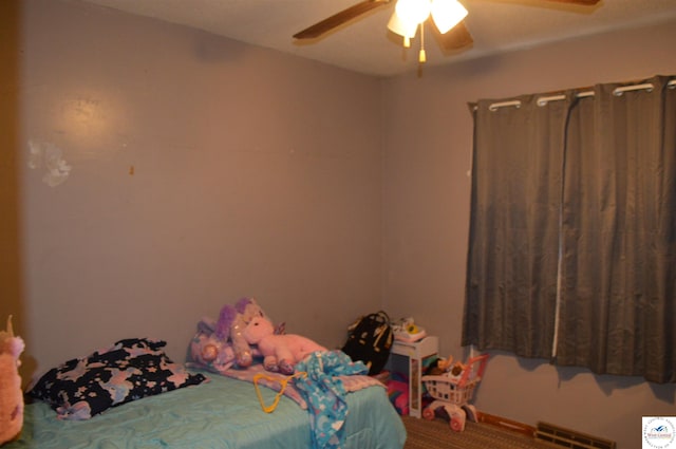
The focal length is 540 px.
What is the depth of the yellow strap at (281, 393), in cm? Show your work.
Endpoints: (255, 374), (304, 374)
Physical span ≈ 25.5 cm
Span in pixels = 304 − 255 = 49 px
Depth = focal length × physical span ÷ span in pixels = 540 × 25.5 ÷ 49 = 281.0 cm
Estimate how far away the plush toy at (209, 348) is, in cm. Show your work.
Endpoints: (212, 320), (212, 371)
Physical span ≈ 29.5 cm
Span in pixels = 371 − 320 = 51 px
Depth = focal length × physical span ÷ span in pixels = 540 × 29.5 ÷ 51 = 312.4 cm
